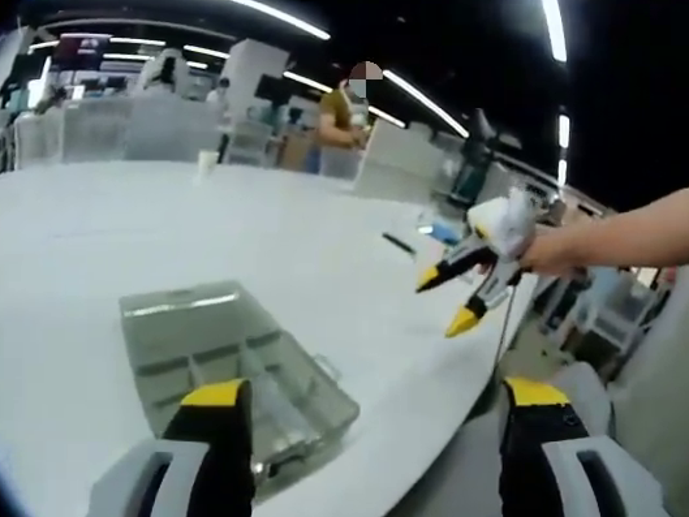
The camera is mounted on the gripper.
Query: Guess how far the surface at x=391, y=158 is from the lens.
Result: 128.5 cm.
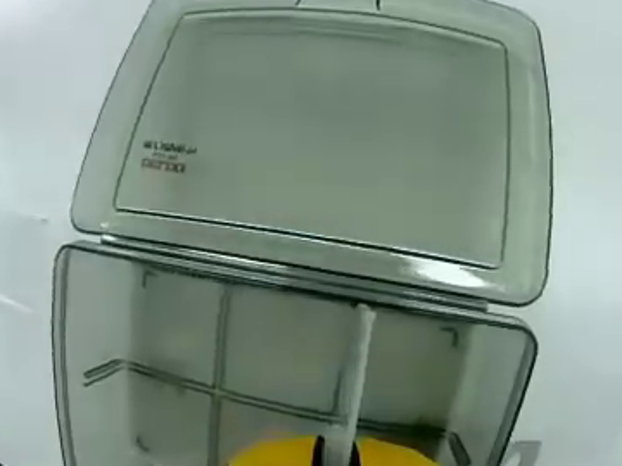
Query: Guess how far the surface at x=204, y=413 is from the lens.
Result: 14.5 cm.
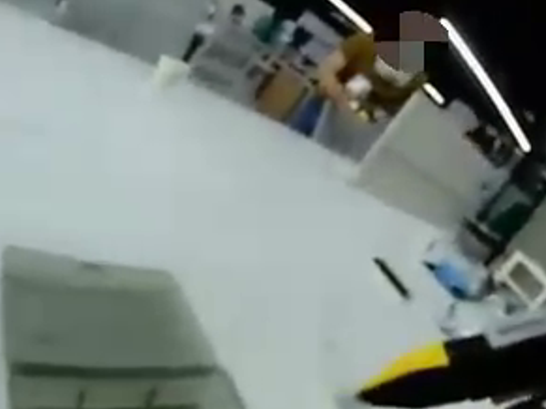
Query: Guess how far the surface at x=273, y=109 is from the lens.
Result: 442.2 cm.
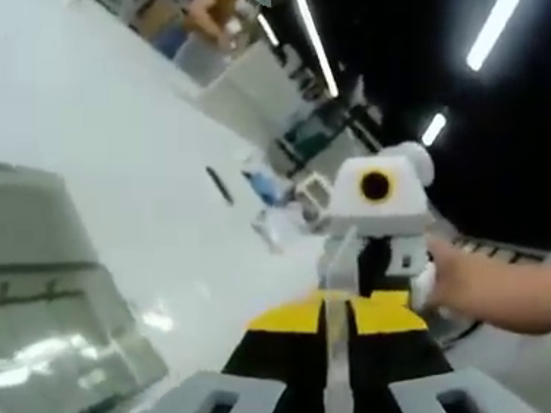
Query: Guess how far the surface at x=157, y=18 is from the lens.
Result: 344.4 cm.
